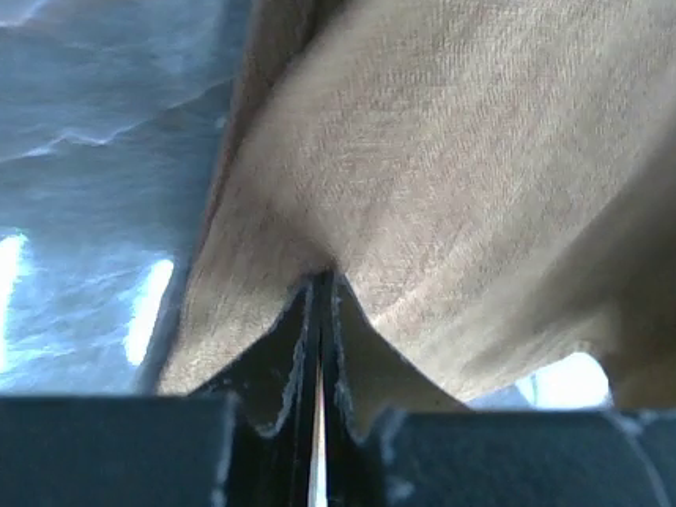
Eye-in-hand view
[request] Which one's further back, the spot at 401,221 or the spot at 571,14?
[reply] the spot at 401,221
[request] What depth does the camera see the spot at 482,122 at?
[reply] 12.4 cm
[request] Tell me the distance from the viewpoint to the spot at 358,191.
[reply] 12.6 cm
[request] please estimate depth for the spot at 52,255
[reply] 10.1 cm
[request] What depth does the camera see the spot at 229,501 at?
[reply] 3.6 cm
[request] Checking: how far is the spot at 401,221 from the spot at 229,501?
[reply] 10.6 cm
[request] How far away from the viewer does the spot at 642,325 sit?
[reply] 22.2 cm
